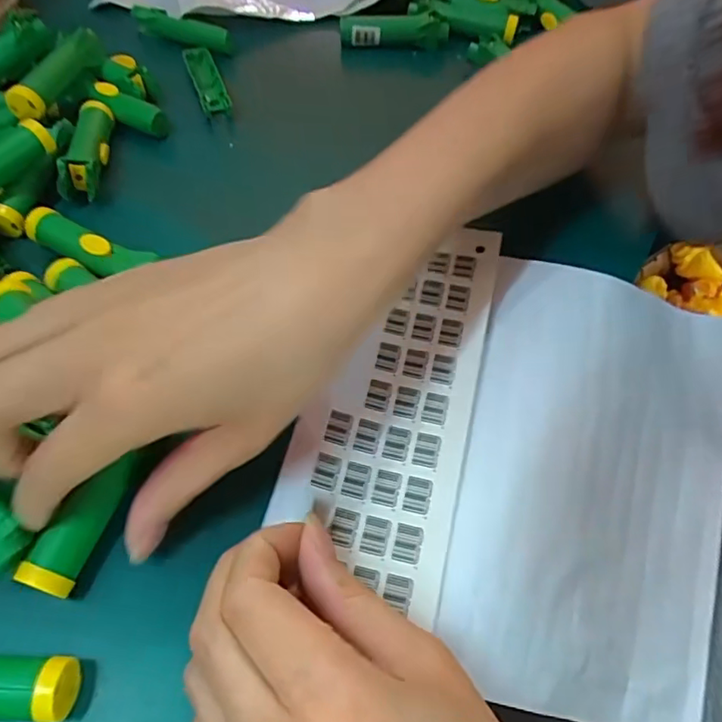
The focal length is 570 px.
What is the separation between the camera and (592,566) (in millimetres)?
249

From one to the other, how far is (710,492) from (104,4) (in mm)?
535

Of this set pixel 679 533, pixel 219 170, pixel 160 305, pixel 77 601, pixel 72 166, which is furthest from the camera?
pixel 219 170

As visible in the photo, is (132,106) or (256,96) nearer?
(132,106)

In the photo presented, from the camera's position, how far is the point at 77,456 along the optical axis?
0.173 metres

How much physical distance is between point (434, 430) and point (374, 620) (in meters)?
0.087

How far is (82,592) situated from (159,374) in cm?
10.9

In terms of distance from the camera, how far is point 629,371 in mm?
286

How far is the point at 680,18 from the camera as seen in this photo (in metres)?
0.243

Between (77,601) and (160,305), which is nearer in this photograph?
(160,305)

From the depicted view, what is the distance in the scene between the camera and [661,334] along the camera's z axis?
0.301 metres

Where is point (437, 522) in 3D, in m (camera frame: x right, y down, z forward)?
(0.031, 0.065, 0.228)

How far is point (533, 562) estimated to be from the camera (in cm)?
23.1

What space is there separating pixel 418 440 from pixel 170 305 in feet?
0.395

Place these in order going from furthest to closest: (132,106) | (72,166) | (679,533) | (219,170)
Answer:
1. (219,170)
2. (132,106)
3. (72,166)
4. (679,533)

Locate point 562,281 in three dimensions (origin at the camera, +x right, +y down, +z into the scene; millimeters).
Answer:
(107, -42, 302)

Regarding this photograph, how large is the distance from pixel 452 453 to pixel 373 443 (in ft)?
0.111

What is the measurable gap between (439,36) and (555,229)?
0.625 ft

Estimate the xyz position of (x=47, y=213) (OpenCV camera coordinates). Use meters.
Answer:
(-0.164, -0.077, 0.297)

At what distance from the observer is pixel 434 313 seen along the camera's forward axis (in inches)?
10.82

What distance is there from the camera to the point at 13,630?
212 mm

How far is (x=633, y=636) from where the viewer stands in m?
0.254

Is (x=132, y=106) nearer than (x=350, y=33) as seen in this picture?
Yes
